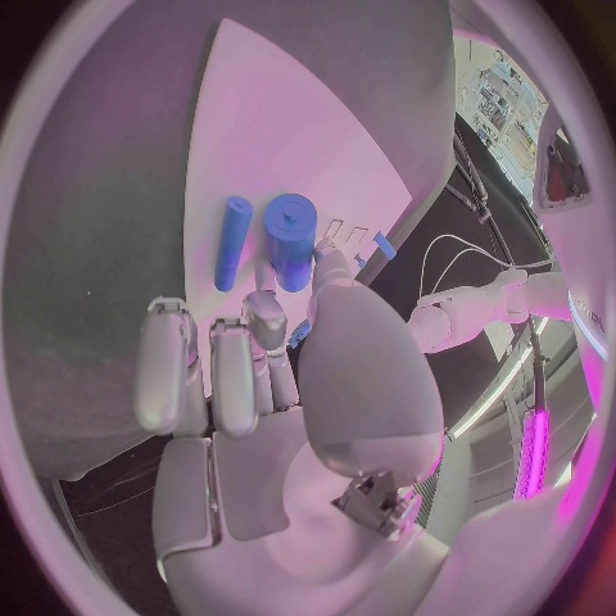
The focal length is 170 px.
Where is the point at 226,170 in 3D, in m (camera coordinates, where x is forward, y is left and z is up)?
(0.069, 0.036, 0.053)

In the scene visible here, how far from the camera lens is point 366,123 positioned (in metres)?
0.097

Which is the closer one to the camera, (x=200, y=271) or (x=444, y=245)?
(x=200, y=271)

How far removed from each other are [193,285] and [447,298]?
45.6 centimetres

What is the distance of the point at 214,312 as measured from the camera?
0.141 m

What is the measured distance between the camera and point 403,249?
0.664 metres

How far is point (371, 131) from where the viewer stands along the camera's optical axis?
0.106 m

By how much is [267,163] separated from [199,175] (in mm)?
36

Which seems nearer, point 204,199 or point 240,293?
point 204,199

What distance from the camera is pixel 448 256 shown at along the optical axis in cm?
54.9

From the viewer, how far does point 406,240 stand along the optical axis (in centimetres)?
64.8

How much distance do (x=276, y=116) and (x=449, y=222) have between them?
31.30 inches

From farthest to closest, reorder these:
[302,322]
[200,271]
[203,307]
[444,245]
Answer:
[444,245] → [302,322] → [203,307] → [200,271]

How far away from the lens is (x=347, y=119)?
86mm

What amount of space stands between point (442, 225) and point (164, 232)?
32.98 inches

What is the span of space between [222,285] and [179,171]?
0.201 feet

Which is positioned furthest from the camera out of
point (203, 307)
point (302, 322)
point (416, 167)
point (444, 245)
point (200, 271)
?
point (444, 245)

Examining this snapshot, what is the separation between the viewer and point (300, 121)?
2.82 inches

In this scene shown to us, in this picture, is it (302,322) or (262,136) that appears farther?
(302,322)

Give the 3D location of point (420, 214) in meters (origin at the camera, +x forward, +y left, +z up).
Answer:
(0.492, -0.416, 0.260)

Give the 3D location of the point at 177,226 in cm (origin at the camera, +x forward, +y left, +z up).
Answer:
(7.2, 6.4, 3.3)

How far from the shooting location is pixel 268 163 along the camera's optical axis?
3.17 inches

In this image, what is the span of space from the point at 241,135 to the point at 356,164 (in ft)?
0.335
